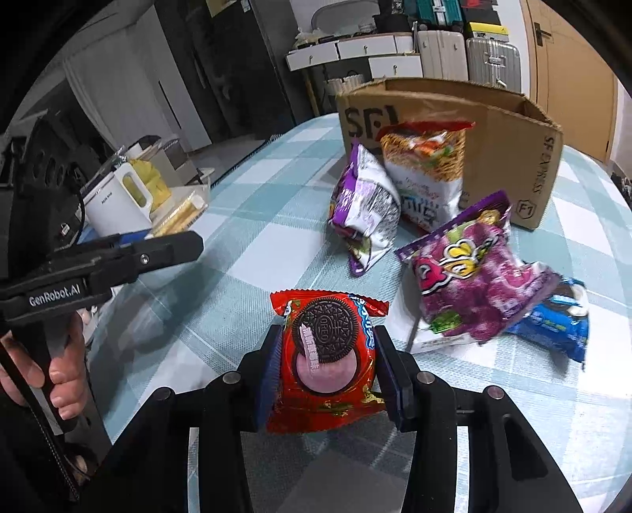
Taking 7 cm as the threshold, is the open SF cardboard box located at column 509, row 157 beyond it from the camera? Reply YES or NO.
YES

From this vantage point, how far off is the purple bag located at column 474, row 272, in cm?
11.8 cm

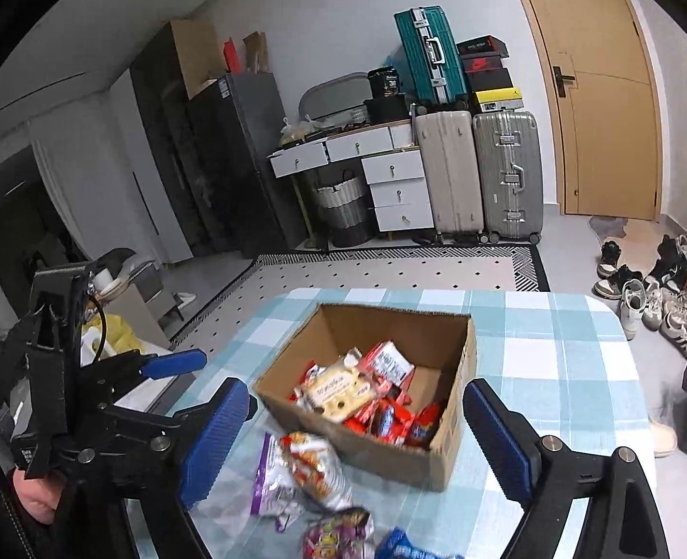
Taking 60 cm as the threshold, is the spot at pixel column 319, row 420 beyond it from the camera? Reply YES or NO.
NO

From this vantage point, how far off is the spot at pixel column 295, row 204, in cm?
243.8 cm

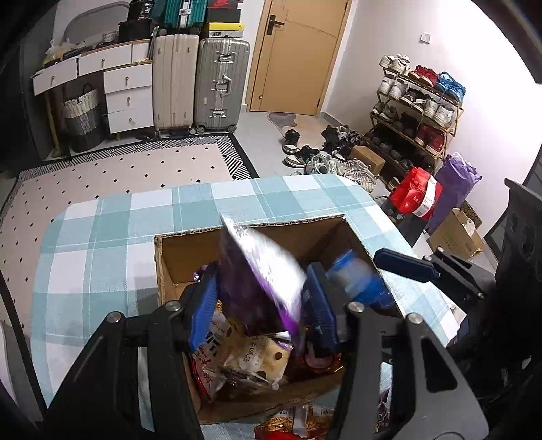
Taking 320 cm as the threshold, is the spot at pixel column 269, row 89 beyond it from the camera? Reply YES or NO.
NO

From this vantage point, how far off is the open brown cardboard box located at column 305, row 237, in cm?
25.8 cm

